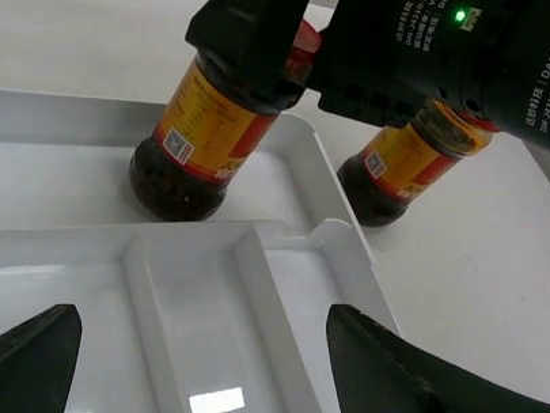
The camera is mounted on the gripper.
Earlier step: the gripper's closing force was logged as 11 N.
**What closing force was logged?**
11 N

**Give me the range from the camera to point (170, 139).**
29.9 centimetres or so.

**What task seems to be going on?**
Moving a jar into or out of a tray

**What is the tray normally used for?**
Holding and sorting items

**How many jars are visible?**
There are two jars.

